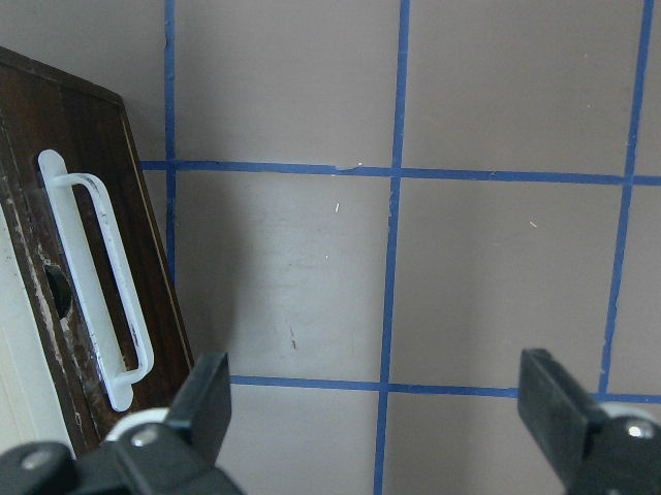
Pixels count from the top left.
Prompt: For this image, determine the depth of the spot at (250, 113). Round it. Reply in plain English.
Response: The distance from the camera to the spot at (250, 113) is 50 centimeters.

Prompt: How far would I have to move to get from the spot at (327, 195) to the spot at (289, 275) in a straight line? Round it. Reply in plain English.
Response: The actual distance between the spot at (327, 195) and the spot at (289, 275) is close to 10 centimeters.

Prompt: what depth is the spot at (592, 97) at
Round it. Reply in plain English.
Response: Looking through the camera, the spot at (592, 97) is about 48 centimeters away.

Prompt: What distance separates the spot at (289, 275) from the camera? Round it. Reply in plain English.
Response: The spot at (289, 275) appears at a camera distance of 52 centimeters.

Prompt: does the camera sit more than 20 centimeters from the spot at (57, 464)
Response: No

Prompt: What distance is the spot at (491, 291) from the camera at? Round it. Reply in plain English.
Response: From the viewpoint of this photo, the spot at (491, 291) is 51 centimeters away.

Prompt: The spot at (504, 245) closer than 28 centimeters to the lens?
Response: No

